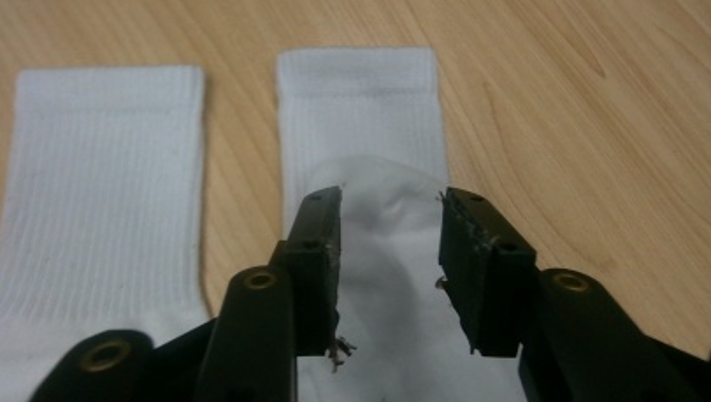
The distance of the surface at (x=288, y=260) from the surface at (x=580, y=308) is about 5.2 cm.
The distance of the surface at (x=223, y=20) from the surface at (x=355, y=385) is about 16.6 cm.
The distance of the surface at (x=632, y=165) from the surface at (x=271, y=288) is about 18.3 cm.
